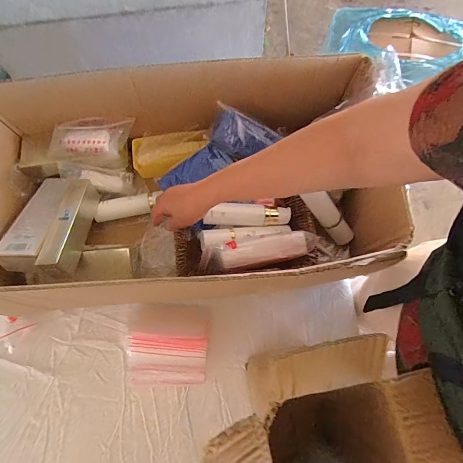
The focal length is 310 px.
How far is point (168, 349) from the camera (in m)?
0.552
